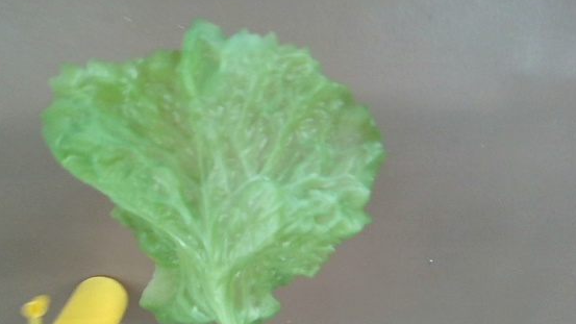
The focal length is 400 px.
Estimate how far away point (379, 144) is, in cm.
14.3
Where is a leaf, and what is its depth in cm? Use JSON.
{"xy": [222, 192], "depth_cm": 13.3}
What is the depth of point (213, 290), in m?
0.138
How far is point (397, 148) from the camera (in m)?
0.354
